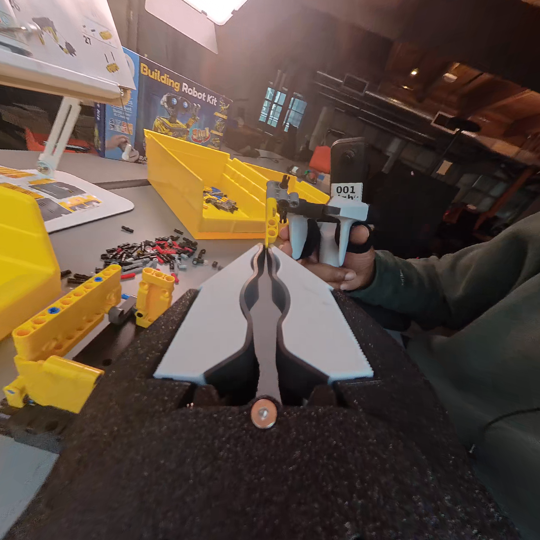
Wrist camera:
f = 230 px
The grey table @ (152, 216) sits 39.7 cm from the camera.
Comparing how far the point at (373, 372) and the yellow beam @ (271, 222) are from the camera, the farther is the yellow beam @ (271, 222).
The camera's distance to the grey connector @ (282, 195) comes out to 15.5 cm.
